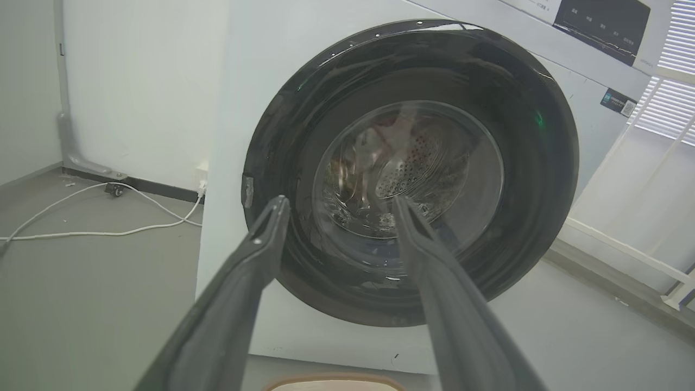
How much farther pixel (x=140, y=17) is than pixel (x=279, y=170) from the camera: 42.0 cm.
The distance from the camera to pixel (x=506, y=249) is 43.8 cm.
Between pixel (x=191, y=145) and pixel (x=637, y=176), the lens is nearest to pixel (x=191, y=145).
